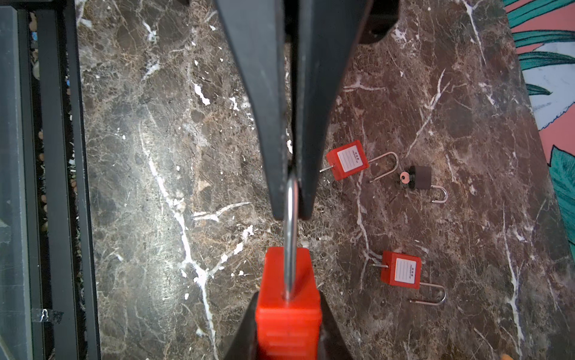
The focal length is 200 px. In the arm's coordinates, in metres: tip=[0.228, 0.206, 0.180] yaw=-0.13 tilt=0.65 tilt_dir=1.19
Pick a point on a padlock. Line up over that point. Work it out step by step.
Padlock: at (287, 277)
Going straight down, the gripper lands at: (282, 301)
Error right in the picture ≈ -0.004 m
Error up in the picture ≈ 0.017 m
Picture right, in the arm's axes = (cos(yaw), sin(yaw)) = (cos(-0.13), sin(-0.13)) = (0.992, -0.130)
Picture up, in the arm's axes = (-sin(yaw), cos(yaw)) = (0.130, 0.992)
Move = error right · picture right + error up · picture up = -0.004 · (0.992, -0.130) + 0.017 · (0.130, 0.992) = (-0.002, 0.017) m
Goal = tip + move = (0.228, 0.206) + (-0.002, 0.017) = (0.226, 0.223) m
Distance to move = √((-0.002)² + 0.017²) = 0.017 m
Lined up before the move (within 0.02 m)? 0.017 < 0.02, so yes
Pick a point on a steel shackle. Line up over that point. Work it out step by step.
Steel shackle: at (292, 218)
Going straight down, the gripper lands at: (282, 301)
Error right in the picture ≈ -0.004 m
Error up in the picture ≈ 0.035 m
Picture right, in the arm's axes = (cos(yaw), sin(yaw)) = (cos(-0.13), sin(-0.13)) = (0.992, -0.130)
Picture up, in the arm's axes = (-sin(yaw), cos(yaw)) = (0.130, 0.992)
Move = error right · picture right + error up · picture up = -0.004 · (0.992, -0.130) + 0.035 · (0.130, 0.992) = (0.001, 0.035) m
Goal = tip + move = (0.228, 0.206) + (0.001, 0.035) = (0.229, 0.241) m
Distance to move = √(0.001² + 0.035²) = 0.035 m
Lined up before the move (within 0.02 m)? 0.035 ≥ 0.02, so no
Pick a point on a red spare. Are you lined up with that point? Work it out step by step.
Red spare: at (346, 160)
Going straight down, the gripper lands at: (282, 301)
Error right in the picture ≈ 0.115 m
Error up in the picture ≈ 0.108 m
Picture right, in the arm's axes = (cos(yaw), sin(yaw)) = (cos(-0.13), sin(-0.13)) = (0.992, -0.130)
Picture up, in the arm's axes = (-sin(yaw), cos(yaw)) = (0.130, 0.992)
Move = error right · picture right + error up · picture up = 0.115 · (0.992, -0.130) + 0.108 · (0.130, 0.992) = (0.128, 0.092) m
Goal = tip + move = (0.228, 0.206) + (0.128, 0.092) = (0.356, 0.298) m
Distance to move = √(0.128² + 0.092²) = 0.158 m
Lined up (within 0.02 m)? 0.158 ≥ 0.02, so no
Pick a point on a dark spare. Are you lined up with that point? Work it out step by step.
Dark spare: at (421, 181)
Going straight down, the gripper lands at: (282, 301)
Error right in the picture ≈ 0.238 m
Error up in the picture ≈ 0.088 m
Picture right, in the arm's axes = (cos(yaw), sin(yaw)) = (cos(-0.13), sin(-0.13)) = (0.992, -0.130)
Picture up, in the arm's axes = (-sin(yaw), cos(yaw)) = (0.130, 0.992)
Move = error right · picture right + error up · picture up = 0.238 · (0.992, -0.130) + 0.088 · (0.130, 0.992) = (0.248, 0.056) m
Goal = tip + move = (0.228, 0.206) + (0.248, 0.056) = (0.476, 0.262) m
Distance to move = √(0.248² + 0.056²) = 0.254 m
Lined up (within 0.02 m)? 0.254 ≥ 0.02, so no
